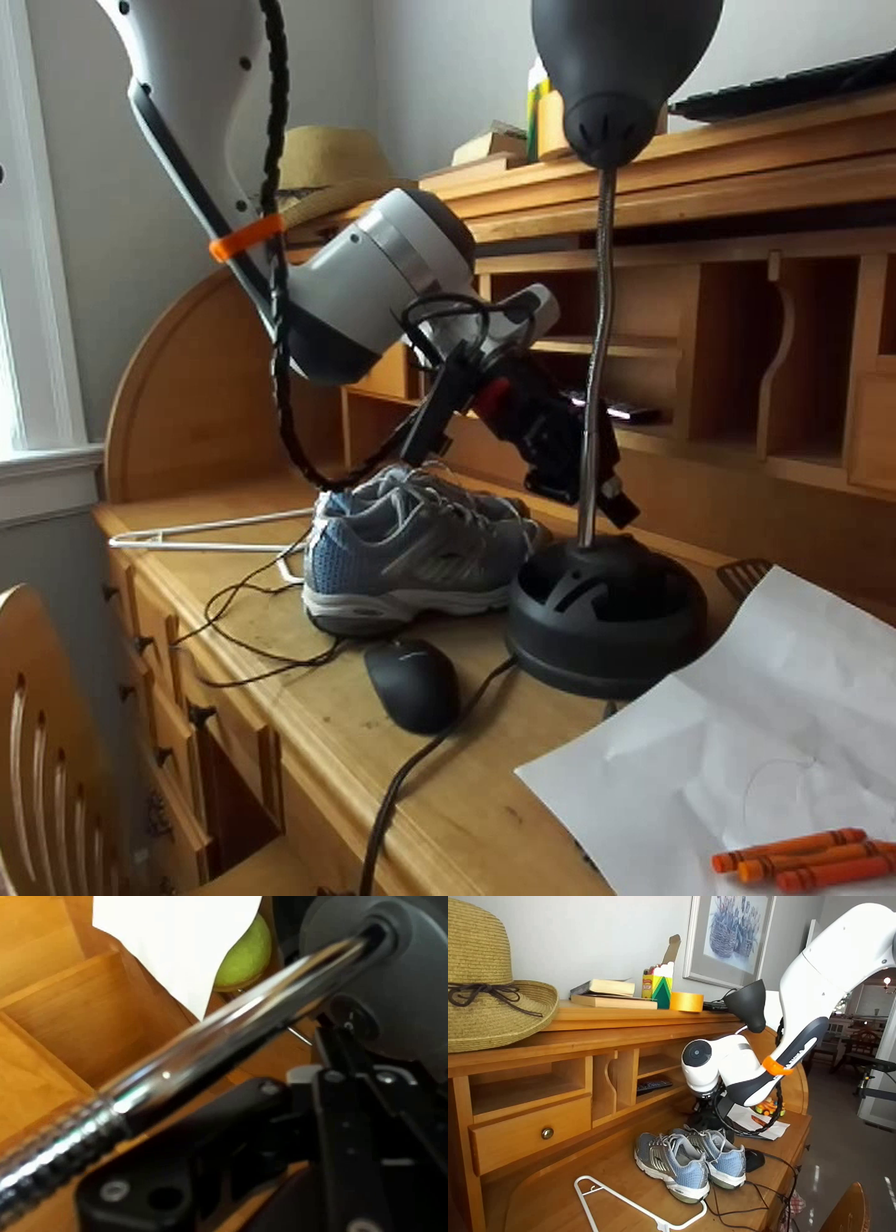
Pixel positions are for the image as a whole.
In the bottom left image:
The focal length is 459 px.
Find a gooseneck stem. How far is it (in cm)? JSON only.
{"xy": [232, 1035], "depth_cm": 11.1}
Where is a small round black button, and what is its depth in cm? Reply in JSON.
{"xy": [359, 1018], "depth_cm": 17.4}
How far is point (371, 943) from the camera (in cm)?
14.0
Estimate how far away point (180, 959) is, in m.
0.304
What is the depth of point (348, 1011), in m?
0.177
